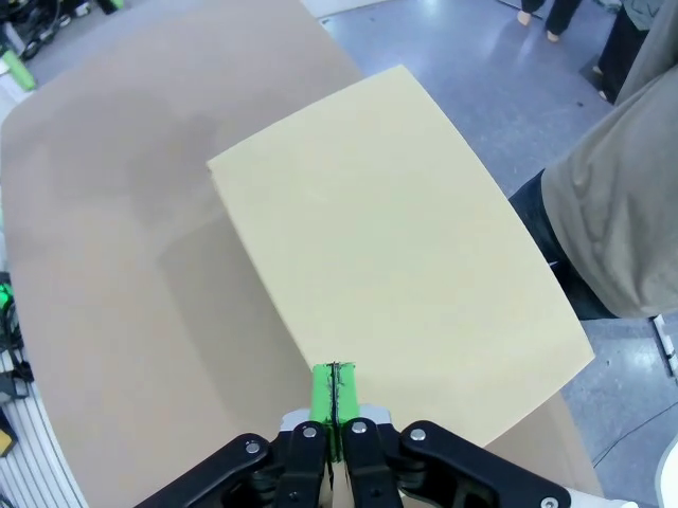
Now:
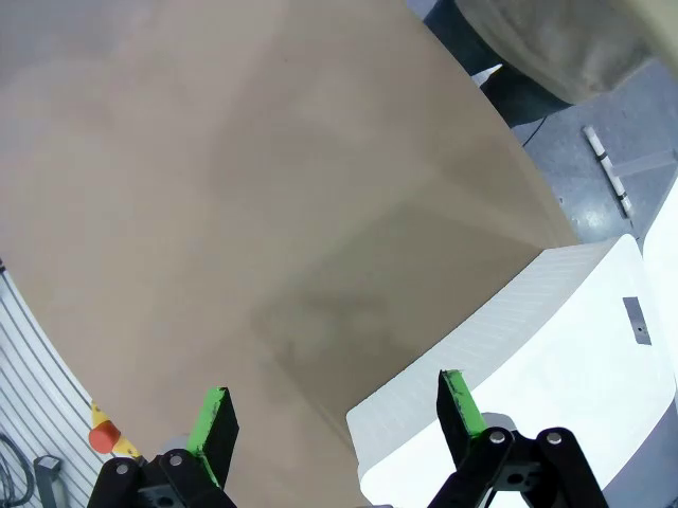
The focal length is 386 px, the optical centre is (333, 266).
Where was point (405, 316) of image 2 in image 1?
out of view
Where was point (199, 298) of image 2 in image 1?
hidden
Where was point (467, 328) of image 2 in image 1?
out of view
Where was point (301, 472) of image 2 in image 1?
out of view
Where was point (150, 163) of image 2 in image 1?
[190, 334]
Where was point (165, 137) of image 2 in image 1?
[207, 313]
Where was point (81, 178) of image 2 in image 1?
[125, 321]
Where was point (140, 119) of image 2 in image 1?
[186, 285]
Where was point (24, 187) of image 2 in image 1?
[73, 304]
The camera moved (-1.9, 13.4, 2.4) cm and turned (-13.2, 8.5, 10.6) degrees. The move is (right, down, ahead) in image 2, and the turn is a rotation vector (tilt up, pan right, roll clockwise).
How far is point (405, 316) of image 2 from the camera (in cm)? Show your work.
Match in image 1: out of view, so can't triangulate
Estimated depth ≈ 38.4 cm
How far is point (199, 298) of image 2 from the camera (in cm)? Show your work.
Match in image 1: hidden, so can't triangulate
Estimated depth ≈ 39.2 cm
